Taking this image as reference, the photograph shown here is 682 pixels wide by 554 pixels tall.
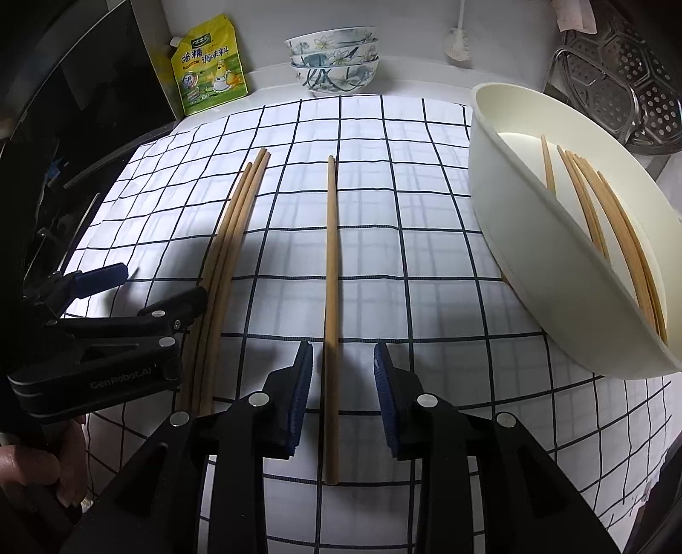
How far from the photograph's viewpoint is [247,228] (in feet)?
0.594

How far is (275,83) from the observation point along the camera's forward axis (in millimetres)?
334

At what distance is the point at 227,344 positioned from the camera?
0.466 feet

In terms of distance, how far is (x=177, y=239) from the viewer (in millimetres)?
185

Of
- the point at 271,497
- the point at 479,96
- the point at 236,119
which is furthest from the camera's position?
the point at 236,119

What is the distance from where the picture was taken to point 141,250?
0.185 metres

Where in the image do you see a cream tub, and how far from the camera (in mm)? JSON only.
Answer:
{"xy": [554, 255], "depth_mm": 88}

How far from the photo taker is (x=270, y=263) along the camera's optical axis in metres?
0.166

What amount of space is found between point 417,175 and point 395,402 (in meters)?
0.183

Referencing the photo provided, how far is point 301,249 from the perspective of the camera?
16.9 cm

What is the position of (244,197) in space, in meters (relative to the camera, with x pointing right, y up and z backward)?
(-0.081, 0.077, -0.196)

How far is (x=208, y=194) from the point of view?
0.676 ft

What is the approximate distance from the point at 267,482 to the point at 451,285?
0.154 metres

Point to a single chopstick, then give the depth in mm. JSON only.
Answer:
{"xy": [331, 255], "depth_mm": 164}

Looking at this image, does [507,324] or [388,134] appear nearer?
[507,324]

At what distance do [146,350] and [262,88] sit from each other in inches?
18.17

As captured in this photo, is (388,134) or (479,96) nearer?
(479,96)

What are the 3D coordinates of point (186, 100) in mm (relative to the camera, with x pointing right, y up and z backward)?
(-276, 335, -307)

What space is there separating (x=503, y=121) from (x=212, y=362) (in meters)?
0.320
